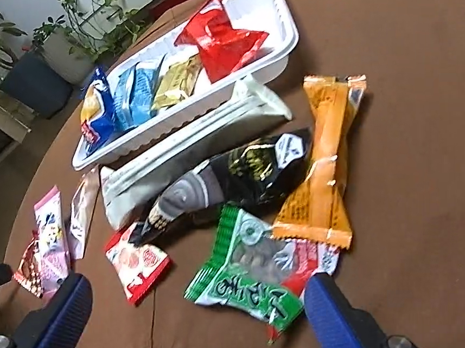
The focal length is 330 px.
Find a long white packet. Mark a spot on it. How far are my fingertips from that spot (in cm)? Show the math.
Where the fingertips would meet: pixel (198, 278), depth: about 12.9 cm
Long white packet: pixel (191, 149), depth: about 24.9 cm
Ahead = object depth - fingertip depth = 24.9 - 12.9 = 12.0 cm
Right of the fingertips: about -0.4 cm
Down from the fingertips: about -6.4 cm
Total distance = sqrt(ahead^2 + right^2 + down^2) = sqrt(12.0^2 + (-0.4)^2 + (-6.4)^2) = 13.6 cm
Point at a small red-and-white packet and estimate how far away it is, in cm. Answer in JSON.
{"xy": [137, 261], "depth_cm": 25.2}
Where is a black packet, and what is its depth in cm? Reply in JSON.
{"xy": [234, 176], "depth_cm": 20.8}
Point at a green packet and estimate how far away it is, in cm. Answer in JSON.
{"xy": [253, 274], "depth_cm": 18.9}
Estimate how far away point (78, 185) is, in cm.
41.0
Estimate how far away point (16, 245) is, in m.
0.44
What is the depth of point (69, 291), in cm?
9.5
